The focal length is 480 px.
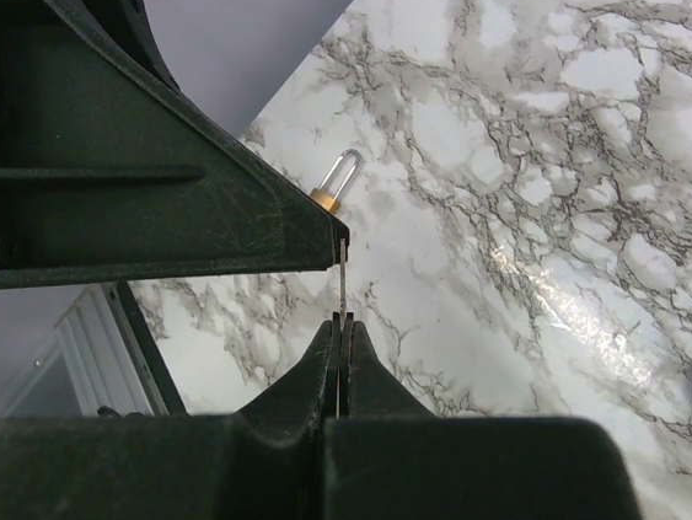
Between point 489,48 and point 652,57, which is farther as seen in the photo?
point 489,48

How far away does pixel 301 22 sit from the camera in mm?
519

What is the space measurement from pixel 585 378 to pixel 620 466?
0.30 meters

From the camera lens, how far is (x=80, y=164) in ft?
0.37

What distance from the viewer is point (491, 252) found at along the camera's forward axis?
35.2cm

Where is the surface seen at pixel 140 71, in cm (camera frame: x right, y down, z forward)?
(-4.6, -4.2, 11.0)

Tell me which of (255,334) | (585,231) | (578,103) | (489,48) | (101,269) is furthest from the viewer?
(255,334)

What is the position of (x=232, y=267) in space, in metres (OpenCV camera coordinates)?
(-0.026, 0.002, 0.113)

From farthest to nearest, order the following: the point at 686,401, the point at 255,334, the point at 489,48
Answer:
the point at 255,334 → the point at 489,48 → the point at 686,401

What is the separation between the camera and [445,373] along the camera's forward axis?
0.34 metres

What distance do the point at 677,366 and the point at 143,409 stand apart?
0.47 meters

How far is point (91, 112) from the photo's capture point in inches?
4.45

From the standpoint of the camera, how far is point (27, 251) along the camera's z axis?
114mm

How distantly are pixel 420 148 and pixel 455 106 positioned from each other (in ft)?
0.14

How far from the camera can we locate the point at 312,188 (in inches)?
18.08

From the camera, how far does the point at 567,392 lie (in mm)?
300

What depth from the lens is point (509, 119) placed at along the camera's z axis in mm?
373

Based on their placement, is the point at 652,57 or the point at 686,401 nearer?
the point at 686,401

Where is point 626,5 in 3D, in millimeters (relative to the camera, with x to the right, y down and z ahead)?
(207, -188, 349)

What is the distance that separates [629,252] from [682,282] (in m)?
0.04

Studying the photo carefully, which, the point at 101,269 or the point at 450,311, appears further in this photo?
the point at 450,311

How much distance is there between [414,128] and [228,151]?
32.8 cm

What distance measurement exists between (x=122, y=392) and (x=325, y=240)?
0.49 m
